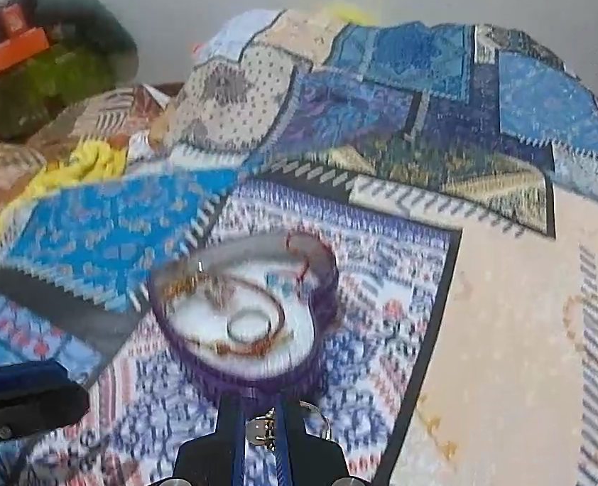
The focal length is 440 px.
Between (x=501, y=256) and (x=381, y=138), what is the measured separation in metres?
0.159

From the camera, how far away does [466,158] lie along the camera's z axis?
360 millimetres

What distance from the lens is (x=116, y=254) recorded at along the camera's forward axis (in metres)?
0.316

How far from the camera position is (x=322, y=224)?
0.308 m

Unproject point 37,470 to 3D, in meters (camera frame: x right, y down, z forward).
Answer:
(-0.130, 0.112, 0.170)

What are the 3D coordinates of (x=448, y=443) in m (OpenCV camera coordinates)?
(0.070, 0.088, 0.177)

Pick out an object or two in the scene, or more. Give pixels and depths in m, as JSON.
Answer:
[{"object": "blue patchwork bedspread", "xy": [514, 325], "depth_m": 0.233}]

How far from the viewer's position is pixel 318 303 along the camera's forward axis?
221 mm

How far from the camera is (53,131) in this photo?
113.2cm

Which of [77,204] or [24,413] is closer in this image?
[24,413]

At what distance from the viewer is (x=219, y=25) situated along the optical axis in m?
1.528

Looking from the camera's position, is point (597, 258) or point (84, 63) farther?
point (84, 63)

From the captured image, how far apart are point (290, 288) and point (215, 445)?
146 mm

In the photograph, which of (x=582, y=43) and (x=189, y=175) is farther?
(x=582, y=43)

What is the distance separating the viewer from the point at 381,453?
0.167 metres

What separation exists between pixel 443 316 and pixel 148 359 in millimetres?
171

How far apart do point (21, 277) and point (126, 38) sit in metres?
1.682

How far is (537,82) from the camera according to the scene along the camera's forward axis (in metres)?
0.626
